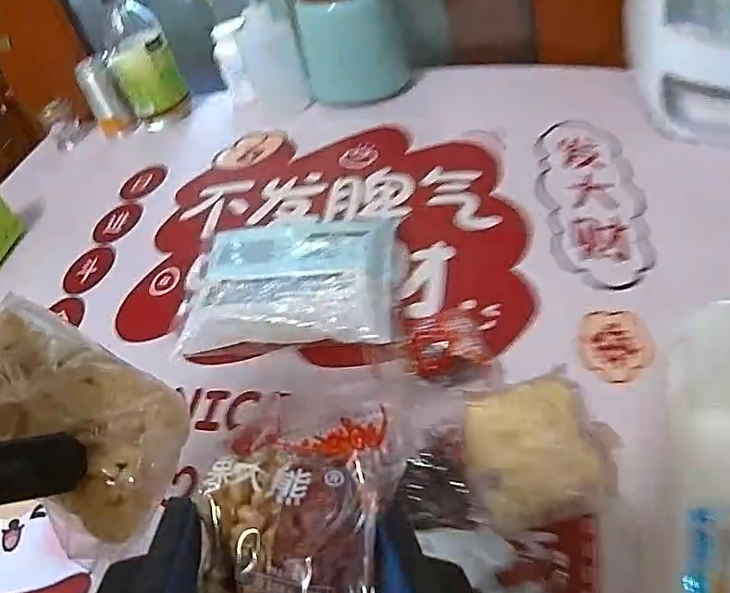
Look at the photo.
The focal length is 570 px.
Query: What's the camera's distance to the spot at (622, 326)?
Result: 13.5 inches
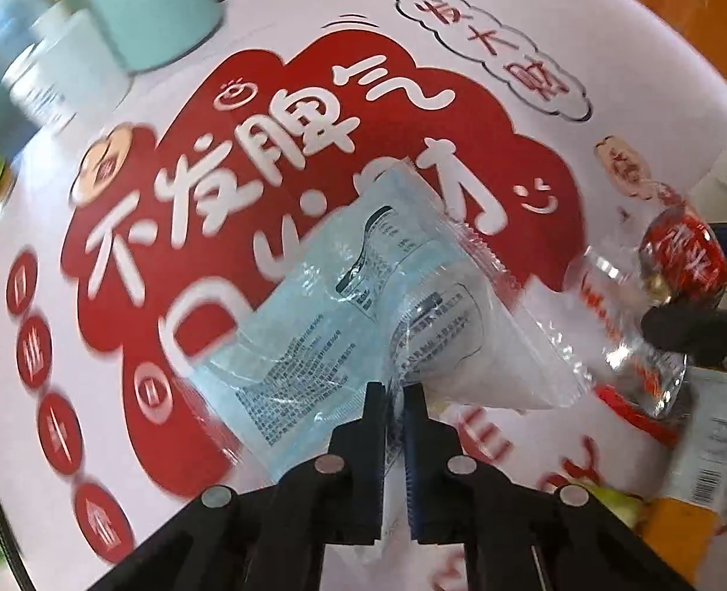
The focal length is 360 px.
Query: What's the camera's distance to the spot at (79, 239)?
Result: 8.1 inches
